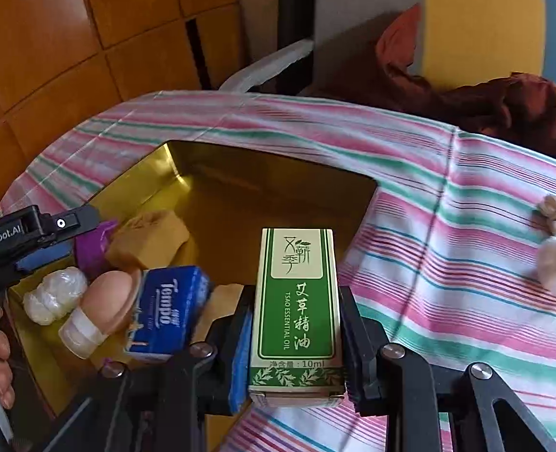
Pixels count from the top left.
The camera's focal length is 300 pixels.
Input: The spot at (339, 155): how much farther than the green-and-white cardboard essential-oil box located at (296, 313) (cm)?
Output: 23.2 cm
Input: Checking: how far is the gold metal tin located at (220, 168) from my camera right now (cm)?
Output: 33.5 cm
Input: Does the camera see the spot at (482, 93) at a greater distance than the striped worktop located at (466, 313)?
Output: Yes
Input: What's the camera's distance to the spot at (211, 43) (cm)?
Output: 106.4 cm
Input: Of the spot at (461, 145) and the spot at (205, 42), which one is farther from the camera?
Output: The spot at (205, 42)
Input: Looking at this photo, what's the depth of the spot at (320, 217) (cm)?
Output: 27.4 cm
